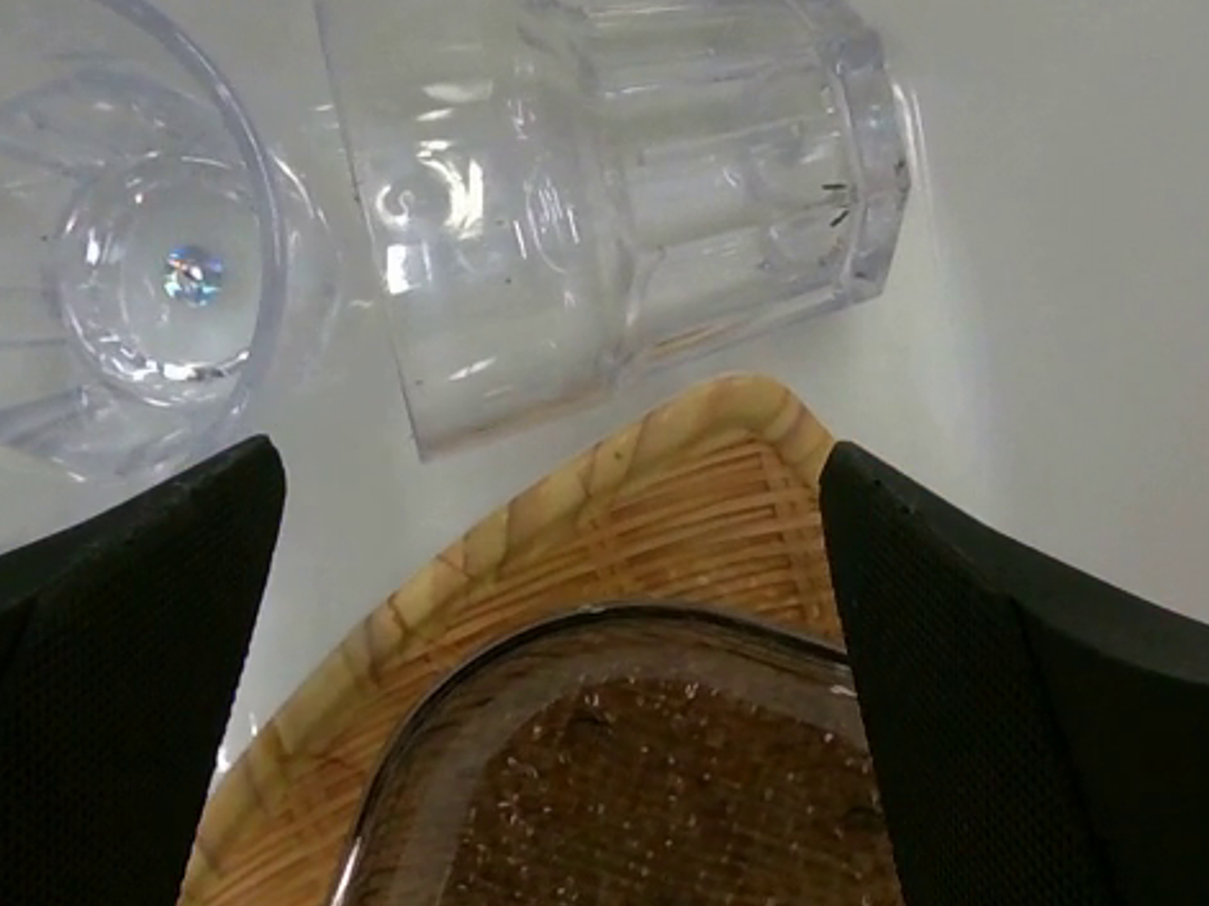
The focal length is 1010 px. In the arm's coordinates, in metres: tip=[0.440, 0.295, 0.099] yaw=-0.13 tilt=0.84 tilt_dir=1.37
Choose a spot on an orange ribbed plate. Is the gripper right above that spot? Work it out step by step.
Orange ribbed plate: pixel (591, 529)
Going straight down, the gripper lands at: (540, 413)
Error right in the picture ≈ 0.010 m
Error up in the picture ≈ -0.020 m
Picture right, in the arm's axes = (cos(yaw), sin(yaw)) = (cos(-0.13), sin(-0.13)) = (0.992, -0.130)
Picture up, in the arm's axes = (-sin(yaw), cos(yaw)) = (0.130, 0.992)
Move = error right × picture right + error up × picture up = 0.010 × (0.992, -0.130) + (-0.020) × (0.130, 0.992) = (0.007, -0.021) m
Goal = tip + move = (0.440, 0.295) + (0.007, -0.021) = (0.447, 0.274) m
Length of the move = √(0.007² + (-0.021)²) = 0.022 m
Lined up (within 0.02 m)? 0.022 ≥ 0.02, so no
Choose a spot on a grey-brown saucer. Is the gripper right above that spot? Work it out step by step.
Grey-brown saucer: pixel (630, 807)
Going straight down, the gripper lands at: (540, 413)
Error right in the picture ≈ 0.017 m
Error up in the picture ≈ -0.078 m
Picture right, in the arm's axes = (cos(yaw), sin(yaw)) = (cos(-0.13), sin(-0.13)) = (0.992, -0.130)
Picture up, in the arm's axes = (-sin(yaw), cos(yaw)) = (0.130, 0.992)
Move = error right × picture right + error up × picture up = 0.017 × (0.992, -0.130) + (-0.078) × (0.130, 0.992) = (0.007, -0.080) m
Goal = tip + move = (0.440, 0.295) + (0.007, -0.080) = (0.447, 0.215) m
Length of the move = √(0.007² + (-0.080)²) = 0.080 m
Lined up (within 0.02 m)? 0.080 ≥ 0.02, so no
